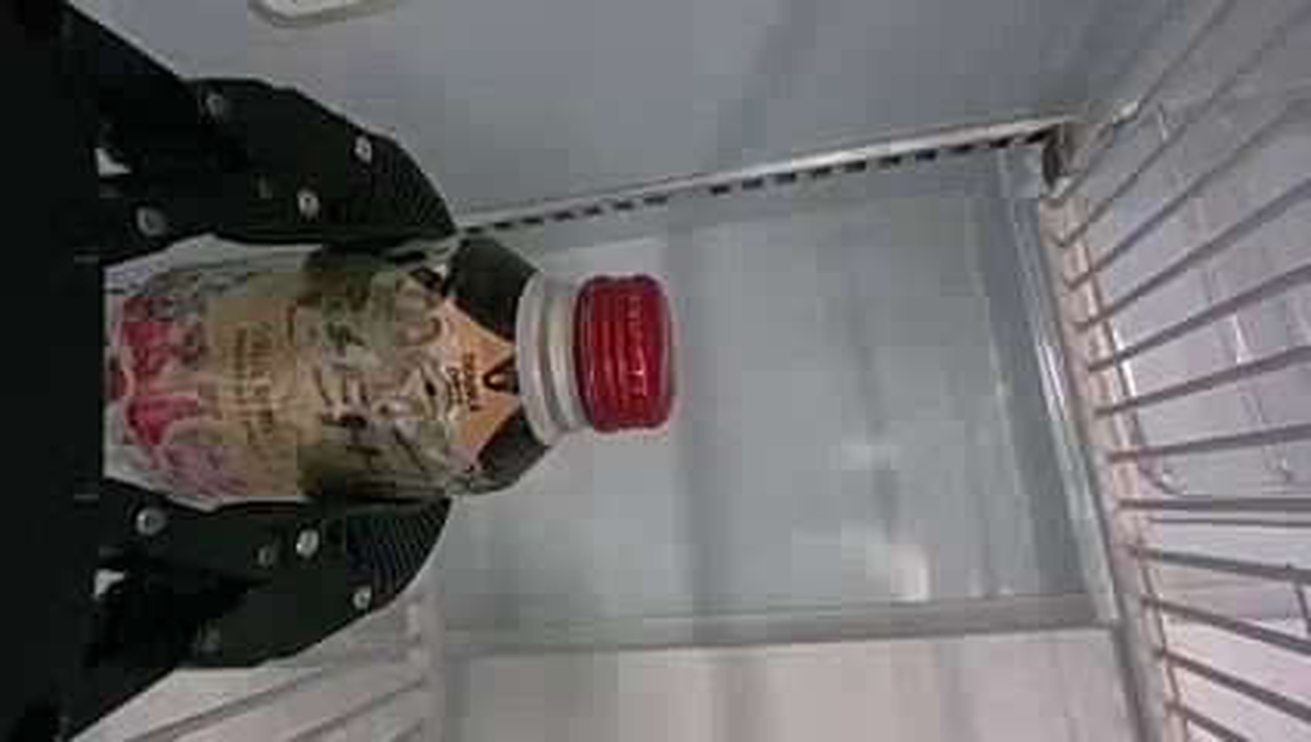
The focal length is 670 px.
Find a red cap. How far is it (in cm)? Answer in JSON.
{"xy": [626, 347], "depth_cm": 13.9}
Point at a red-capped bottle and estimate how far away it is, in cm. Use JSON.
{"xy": [329, 375], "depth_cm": 14.7}
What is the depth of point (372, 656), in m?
0.257
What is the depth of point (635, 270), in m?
0.318
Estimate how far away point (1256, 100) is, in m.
0.168
